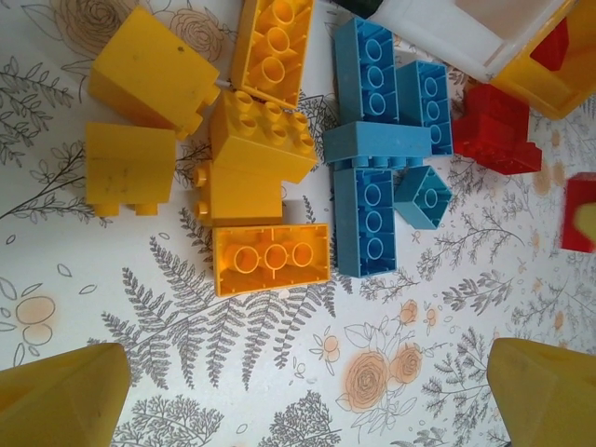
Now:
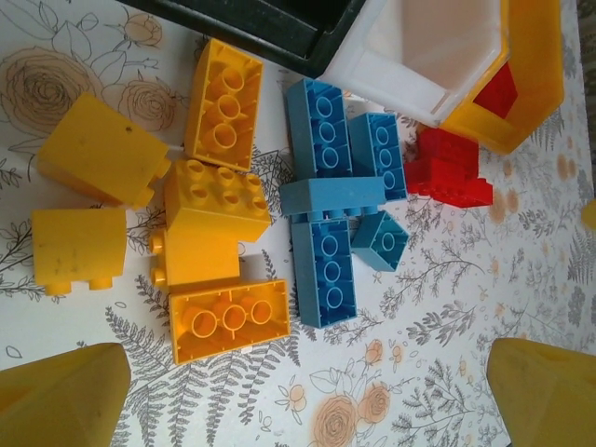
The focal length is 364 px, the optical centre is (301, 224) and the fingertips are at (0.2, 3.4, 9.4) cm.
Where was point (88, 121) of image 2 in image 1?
[142, 36]
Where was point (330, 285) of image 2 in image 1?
[370, 236]
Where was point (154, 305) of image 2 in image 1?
[196, 240]
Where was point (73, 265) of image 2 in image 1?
[123, 185]
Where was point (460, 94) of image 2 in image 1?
[518, 44]
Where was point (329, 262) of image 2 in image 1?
[371, 211]
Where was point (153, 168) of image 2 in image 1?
[202, 92]
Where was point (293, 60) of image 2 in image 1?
out of view
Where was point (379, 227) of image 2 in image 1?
[422, 183]
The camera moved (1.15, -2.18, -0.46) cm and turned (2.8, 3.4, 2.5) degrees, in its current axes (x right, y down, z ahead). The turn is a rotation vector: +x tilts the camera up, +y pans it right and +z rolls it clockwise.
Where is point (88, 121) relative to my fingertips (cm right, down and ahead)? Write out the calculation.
Same point in image 1: (142, 36)
Lens distortion: small
Without the rotation = (142, 36) rotated by (-2.8, -3.4, -2.5) degrees = (112, 61)
Shift in y = 61 − 121 = -60 px
Pixels from centre = 61 − 224 = -163 px
Depth = (focal length × move down − pixels from centre × move ahead) / shift = (364 × (-2.18) − (-163) × (-0.46)) / (-60) = (-793.52 − 74.98) / (-60) = -868.5 / (-60) = 14.5 cm
Right of the camera = (x − centre x) × depth / focal length = (88 − 301) × 14.5 / 364 = -8.5 cm
Down from the camera = (y − centre y) × depth / focal length = (121 − 224) × 14.5 / 364 = -4.1 cm
Offset = (right, down, depth) − fingertips = (-8.5, -4.1, 14.5) − (0.2, 3.4, 9.4) = (-8.7, -7.5, 5.1) cm
Is that point where the fingertips would close? no
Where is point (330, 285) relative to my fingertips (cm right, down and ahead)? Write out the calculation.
Same point in image 1: (370, 236)
Lens distortion: small
Without the rotation = (370, 236) rotated by (-2.8, -3.4, -2.5) degrees = (349, 251)
Shift in y = 251 − 285 = -34 px
Pixels from centre = 251 − 224 = 27 px
Depth = (focal length × move down − pixels from centre × move ahead) / shift = (364 × (-2.18) − 27 × (-0.46)) / (-34) = (-793.52 − (-12.42)) / (-34) = -781.1 / (-34) = 23.0 cm
Right of the camera = (x − centre x) × depth / focal length = (330 − 301) × 23.0 / 364 = 1.8 cm
Down from the camera = (y − centre y) × depth / focal length = (285 − 224) × 23.0 / 364 = 3.9 cm
Offset = (right, down, depth) − fingertips = (1.8, 3.9, 23.0) − (0.2, 3.4, 9.4) = (1.6, 0.5, 13.6) cm
Is that point where the fingertips would close? no
